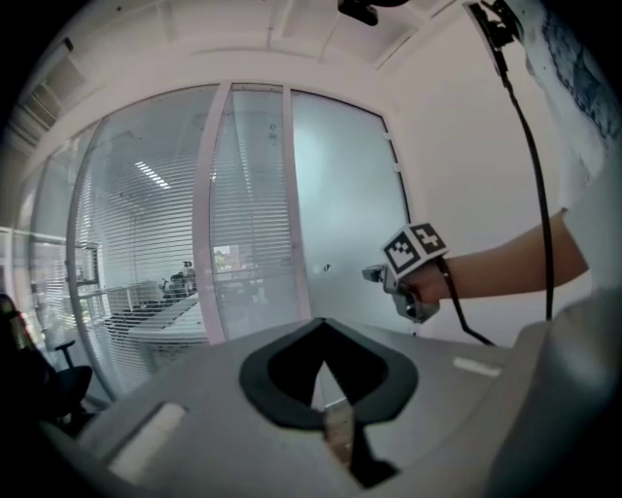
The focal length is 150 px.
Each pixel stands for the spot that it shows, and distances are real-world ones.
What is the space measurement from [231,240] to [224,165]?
13.96 inches

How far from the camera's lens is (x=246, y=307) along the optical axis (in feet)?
1.851

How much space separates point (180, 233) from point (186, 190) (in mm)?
195

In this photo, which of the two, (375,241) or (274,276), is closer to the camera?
(274,276)

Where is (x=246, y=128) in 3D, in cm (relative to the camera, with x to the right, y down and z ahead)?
(-36.5, -61.1, 60.0)

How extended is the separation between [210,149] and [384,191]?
1039 mm

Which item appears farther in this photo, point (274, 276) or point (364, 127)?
point (364, 127)

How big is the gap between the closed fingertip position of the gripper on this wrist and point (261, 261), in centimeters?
54.9

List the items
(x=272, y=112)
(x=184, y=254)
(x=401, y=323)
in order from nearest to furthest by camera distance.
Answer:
(x=184, y=254)
(x=272, y=112)
(x=401, y=323)

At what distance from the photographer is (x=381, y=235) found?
0.862m

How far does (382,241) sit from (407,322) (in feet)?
2.184

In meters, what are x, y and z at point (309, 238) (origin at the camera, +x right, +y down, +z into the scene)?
(-0.032, -0.033, 0.700)

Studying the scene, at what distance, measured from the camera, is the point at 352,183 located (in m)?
0.814

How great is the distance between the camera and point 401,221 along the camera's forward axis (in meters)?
0.945

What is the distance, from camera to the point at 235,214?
0.574 metres

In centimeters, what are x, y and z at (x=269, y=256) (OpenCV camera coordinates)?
(-20.2, 4.6, 61.6)

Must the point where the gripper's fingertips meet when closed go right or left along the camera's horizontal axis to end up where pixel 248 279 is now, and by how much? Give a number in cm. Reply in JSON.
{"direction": "left", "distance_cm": 29.6}

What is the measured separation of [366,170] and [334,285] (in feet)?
2.450

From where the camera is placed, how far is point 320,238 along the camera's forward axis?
0.719m

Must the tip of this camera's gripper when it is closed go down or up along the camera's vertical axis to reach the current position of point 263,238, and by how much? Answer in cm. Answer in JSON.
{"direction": "up", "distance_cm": 8.3}

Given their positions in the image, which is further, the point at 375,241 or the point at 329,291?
the point at 375,241

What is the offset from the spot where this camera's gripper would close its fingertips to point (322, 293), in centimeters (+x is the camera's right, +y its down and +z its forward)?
(2.2, 18.2, 59.0)

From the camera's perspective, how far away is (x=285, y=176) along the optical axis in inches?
25.96

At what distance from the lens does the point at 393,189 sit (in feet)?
3.087

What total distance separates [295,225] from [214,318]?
54.3cm

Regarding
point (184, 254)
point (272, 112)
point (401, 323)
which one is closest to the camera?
point (184, 254)

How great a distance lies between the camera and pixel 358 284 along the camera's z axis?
0.777 meters
